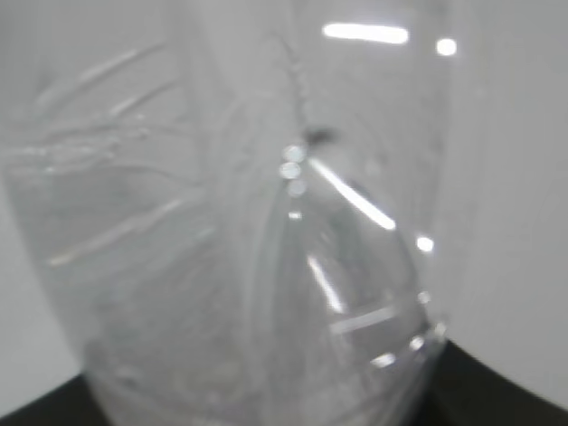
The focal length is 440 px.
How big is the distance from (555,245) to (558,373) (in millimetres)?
86

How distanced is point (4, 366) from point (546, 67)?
0.449 metres

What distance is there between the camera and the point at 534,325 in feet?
1.024

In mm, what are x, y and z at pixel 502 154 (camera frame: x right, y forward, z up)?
(162, 331, 44)

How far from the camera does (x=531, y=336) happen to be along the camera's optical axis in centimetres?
31.1

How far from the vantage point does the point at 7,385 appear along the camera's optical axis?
1.035 feet

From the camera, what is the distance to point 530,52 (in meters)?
0.338

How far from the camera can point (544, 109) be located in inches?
13.01

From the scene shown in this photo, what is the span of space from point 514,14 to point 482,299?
0.732 feet

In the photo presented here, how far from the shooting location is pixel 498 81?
1.109 feet

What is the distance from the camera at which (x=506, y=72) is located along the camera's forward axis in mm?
339

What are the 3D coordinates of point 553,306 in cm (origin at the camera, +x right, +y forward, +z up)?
(18.7, 31.2, -6.4)

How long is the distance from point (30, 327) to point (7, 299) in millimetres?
32

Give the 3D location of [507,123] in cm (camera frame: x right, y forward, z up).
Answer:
(16.8, 33.4, 6.7)

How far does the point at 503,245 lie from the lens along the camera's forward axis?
0.323 metres

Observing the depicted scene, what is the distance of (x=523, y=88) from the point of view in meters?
0.336
